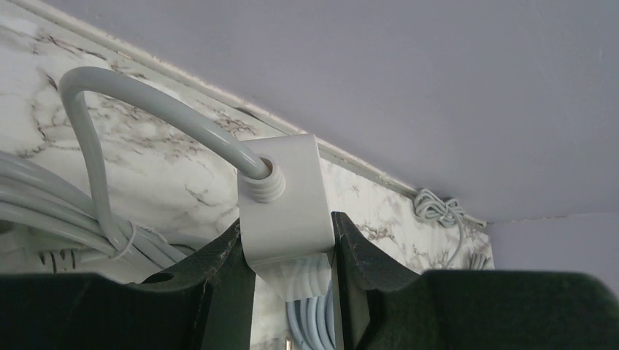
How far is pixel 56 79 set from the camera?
0.202 metres

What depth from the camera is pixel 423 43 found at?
0.787 ft

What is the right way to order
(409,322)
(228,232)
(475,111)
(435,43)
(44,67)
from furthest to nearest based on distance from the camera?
(475,111) → (435,43) → (44,67) → (228,232) → (409,322)

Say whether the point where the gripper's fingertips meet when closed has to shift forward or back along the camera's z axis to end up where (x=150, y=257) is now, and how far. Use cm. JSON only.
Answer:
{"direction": "forward", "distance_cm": 6.0}

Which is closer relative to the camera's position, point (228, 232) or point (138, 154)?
point (228, 232)

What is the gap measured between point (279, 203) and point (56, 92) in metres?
0.190

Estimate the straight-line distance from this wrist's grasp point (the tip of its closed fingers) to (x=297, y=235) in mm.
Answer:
44

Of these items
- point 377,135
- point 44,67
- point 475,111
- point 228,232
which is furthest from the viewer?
point 377,135

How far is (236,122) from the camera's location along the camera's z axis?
0.303 m

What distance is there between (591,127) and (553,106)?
87mm

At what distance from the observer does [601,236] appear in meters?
0.733

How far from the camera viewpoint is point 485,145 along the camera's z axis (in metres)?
0.407

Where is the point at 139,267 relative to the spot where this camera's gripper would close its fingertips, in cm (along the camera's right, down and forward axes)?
(-10.6, 3.9, 5.6)

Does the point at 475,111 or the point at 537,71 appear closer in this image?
the point at 537,71

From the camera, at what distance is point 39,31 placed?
0.661 ft

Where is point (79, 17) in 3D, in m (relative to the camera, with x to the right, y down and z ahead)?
(-0.164, -0.113, 0.219)

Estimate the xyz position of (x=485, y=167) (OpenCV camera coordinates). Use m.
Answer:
(0.264, -0.017, 0.477)

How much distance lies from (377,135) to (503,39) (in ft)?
0.569

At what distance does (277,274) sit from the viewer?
0.411ft

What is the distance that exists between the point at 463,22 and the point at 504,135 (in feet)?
0.692

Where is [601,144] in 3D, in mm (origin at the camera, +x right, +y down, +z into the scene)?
(364, -44, 393)

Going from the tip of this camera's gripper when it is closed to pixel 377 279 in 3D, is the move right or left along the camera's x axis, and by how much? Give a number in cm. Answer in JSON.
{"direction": "right", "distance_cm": 2.2}

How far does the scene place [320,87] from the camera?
0.297 m

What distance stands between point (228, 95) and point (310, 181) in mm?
224

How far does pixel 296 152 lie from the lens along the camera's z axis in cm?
11.4

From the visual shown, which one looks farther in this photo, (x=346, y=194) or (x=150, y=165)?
(x=346, y=194)

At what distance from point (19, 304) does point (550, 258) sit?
1.003 metres
